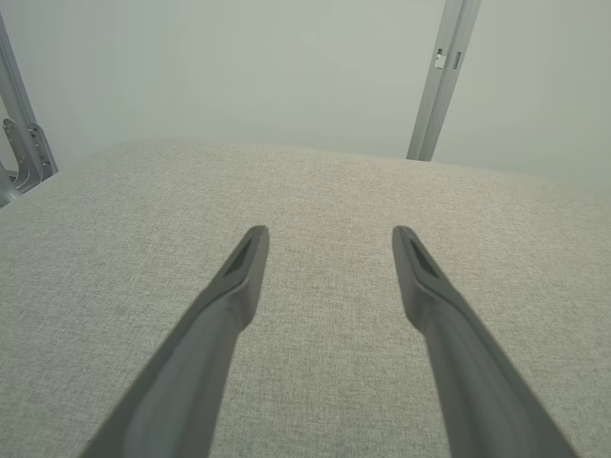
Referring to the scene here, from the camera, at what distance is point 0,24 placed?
2.209 ft

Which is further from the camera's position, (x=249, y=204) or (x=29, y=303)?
(x=249, y=204)

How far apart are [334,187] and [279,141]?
0.465 m

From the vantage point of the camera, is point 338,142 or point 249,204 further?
point 338,142

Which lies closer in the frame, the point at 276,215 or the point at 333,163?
the point at 276,215

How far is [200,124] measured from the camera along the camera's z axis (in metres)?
0.776

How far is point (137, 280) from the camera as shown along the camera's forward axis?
237 mm

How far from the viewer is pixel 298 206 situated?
323 millimetres

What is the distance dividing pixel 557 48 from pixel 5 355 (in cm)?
95.7

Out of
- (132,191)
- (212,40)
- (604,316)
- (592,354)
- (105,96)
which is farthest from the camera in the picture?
(105,96)

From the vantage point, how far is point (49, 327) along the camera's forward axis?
0.673 feet

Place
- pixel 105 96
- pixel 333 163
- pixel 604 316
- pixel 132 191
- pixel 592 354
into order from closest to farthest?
pixel 592 354
pixel 604 316
pixel 132 191
pixel 333 163
pixel 105 96

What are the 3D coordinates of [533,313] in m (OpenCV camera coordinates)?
(0.175, 0.065, 0.228)

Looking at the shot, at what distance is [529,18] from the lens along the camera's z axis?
1.902 feet

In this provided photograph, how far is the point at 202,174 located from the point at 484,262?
0.315m

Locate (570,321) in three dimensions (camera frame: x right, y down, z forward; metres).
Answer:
(0.203, 0.071, 0.223)

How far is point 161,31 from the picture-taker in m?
0.660

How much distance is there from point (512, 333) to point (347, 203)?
0.188 metres

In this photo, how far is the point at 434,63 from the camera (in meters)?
0.645

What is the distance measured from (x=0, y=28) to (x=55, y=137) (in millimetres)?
264

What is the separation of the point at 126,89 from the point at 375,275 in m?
0.788

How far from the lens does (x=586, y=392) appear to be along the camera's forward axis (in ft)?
0.606

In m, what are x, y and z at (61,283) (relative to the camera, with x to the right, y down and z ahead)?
(-0.180, 0.040, 0.233)
